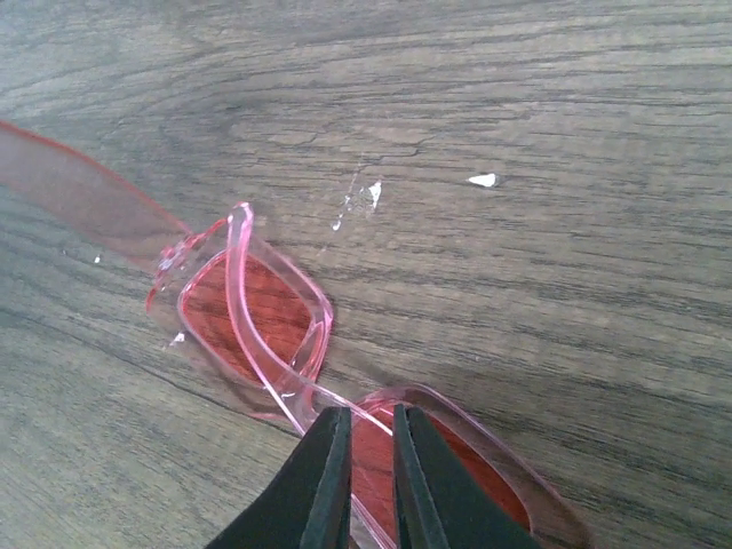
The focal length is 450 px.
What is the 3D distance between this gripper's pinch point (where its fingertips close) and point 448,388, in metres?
0.033

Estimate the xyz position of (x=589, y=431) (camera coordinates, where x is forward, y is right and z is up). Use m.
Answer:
(0.105, 0.053, -0.037)

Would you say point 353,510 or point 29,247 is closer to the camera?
point 353,510

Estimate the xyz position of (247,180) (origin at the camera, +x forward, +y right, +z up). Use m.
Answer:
(0.181, -0.047, 0.038)

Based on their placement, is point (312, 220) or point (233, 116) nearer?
point (312, 220)

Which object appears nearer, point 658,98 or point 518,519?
point 518,519

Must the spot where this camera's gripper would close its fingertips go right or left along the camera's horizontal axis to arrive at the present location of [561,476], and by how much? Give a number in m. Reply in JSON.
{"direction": "right", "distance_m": 0.044}

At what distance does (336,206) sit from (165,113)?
0.123 meters

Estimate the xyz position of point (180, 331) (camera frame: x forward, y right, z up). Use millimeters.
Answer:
(161, -66, -20)

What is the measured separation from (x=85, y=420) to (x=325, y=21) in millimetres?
197

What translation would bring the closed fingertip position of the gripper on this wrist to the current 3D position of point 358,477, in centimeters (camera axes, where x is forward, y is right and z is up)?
(2.3, -0.3, -2.0)

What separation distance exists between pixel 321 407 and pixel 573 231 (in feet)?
0.289

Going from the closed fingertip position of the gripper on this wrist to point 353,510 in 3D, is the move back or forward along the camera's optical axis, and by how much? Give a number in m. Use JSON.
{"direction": "forward", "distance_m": 0.019}

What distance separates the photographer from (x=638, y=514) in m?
0.095

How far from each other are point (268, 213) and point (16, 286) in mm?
134

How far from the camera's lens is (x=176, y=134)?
21.2 centimetres

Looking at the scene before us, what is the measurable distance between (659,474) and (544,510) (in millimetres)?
26

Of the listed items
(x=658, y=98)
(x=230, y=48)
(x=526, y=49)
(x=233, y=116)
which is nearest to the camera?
(x=658, y=98)

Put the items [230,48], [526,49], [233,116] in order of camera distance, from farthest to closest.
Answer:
[230,48], [233,116], [526,49]

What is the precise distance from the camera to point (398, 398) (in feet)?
0.406

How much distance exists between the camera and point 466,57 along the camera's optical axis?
0.550 ft

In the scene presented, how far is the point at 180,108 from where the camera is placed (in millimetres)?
220

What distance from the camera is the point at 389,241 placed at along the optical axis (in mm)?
146

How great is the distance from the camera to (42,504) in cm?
15.0

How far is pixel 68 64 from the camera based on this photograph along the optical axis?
0.285 meters

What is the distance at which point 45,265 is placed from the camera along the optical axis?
0.205m

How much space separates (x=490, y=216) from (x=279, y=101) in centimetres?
11.2
